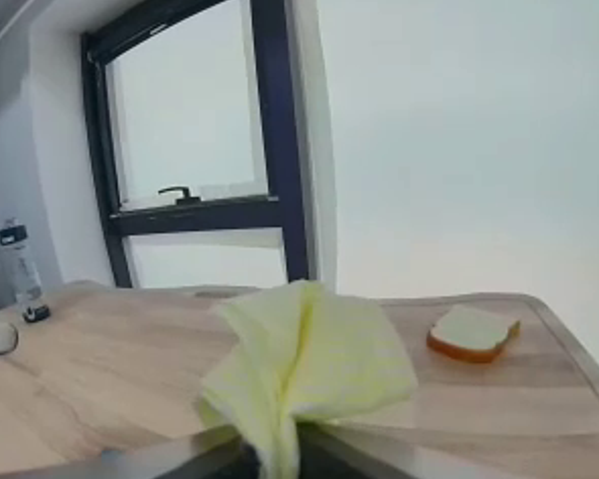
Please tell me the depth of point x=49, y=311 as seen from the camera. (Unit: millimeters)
640 mm

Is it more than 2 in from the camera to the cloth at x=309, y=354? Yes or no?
Yes

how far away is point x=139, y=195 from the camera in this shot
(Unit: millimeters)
1273 mm

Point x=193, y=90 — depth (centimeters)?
107.0 cm

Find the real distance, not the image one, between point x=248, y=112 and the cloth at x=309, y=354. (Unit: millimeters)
1053 mm

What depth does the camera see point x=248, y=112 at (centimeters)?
102.1 cm

